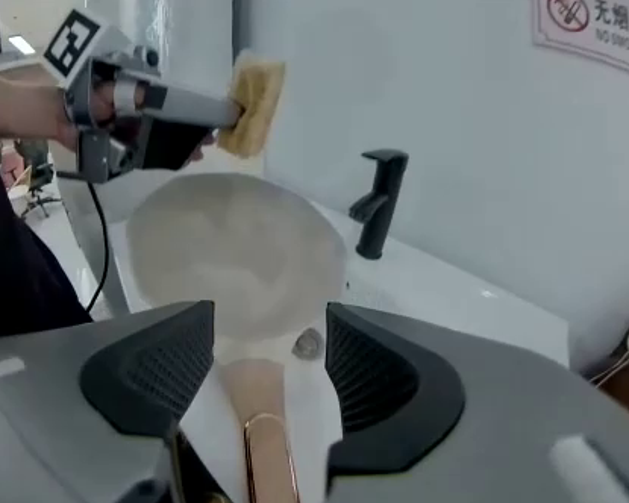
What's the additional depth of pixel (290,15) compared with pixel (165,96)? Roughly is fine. about 228mm
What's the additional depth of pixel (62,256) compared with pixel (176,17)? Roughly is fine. about 923mm
